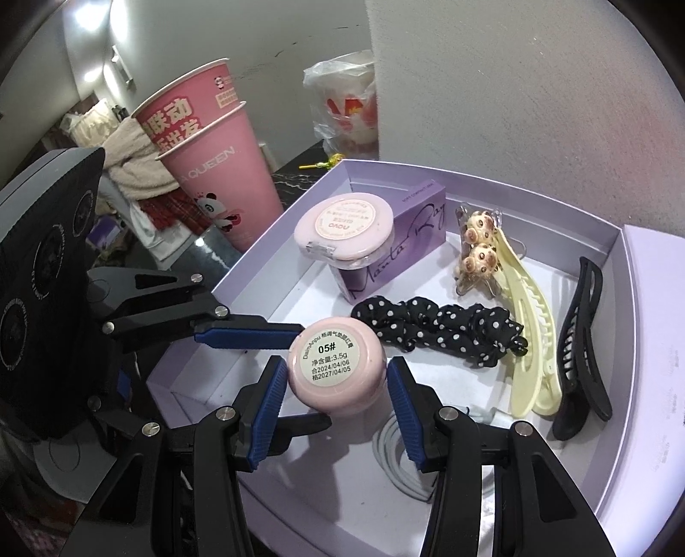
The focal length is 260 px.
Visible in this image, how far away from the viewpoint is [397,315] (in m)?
0.138

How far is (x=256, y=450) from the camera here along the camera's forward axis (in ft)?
0.222

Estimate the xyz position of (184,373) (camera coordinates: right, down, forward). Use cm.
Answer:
(-9.6, 5.1, 13.9)

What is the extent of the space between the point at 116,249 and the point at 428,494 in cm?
104.5

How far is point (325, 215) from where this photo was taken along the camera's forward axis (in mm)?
142

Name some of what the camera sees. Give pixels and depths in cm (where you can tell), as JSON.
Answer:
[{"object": "open lilac box", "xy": [610, 240]}, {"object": "white cable", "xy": [398, 450]}, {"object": "black clip", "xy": [582, 343]}, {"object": "cream clip", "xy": [527, 326], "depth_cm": 11.2}, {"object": "purple carton", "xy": [403, 244], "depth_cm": 15.9}, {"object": "polka-dot scrunchie", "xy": [437, 324], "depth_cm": 12.5}]

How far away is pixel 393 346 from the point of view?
152 mm

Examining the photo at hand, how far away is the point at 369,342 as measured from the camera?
117mm

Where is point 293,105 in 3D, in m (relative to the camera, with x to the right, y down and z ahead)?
(-0.112, -0.466, 0.532)

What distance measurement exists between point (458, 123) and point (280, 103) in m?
0.584

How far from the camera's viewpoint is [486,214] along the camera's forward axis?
132mm

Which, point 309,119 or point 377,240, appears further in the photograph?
point 309,119

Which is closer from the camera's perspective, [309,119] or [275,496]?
[275,496]

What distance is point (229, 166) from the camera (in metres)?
0.165

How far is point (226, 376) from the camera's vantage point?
0.556ft

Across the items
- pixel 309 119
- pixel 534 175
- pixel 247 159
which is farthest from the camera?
pixel 309 119

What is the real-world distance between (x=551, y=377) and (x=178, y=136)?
0.856 ft

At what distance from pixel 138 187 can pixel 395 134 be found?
0.757 meters
